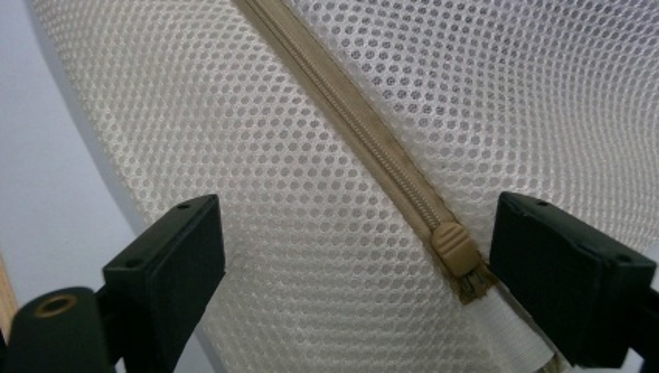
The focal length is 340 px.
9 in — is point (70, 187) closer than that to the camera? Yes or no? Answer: Yes
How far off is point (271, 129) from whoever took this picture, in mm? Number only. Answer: 112
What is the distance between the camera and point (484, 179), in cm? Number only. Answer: 10.9
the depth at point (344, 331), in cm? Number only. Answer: 10.0
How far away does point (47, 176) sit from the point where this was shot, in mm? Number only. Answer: 133
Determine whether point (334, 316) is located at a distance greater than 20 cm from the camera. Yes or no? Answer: No
